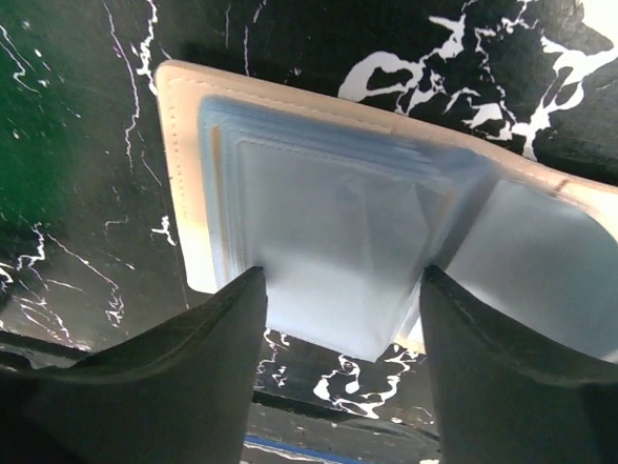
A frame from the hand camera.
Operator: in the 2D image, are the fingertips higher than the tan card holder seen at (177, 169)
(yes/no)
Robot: No.
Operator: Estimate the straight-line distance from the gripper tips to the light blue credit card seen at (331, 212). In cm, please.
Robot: 3.2 centimeters.
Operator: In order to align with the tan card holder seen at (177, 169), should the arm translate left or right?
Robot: Left.
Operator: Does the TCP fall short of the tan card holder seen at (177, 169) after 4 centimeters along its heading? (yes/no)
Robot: No.
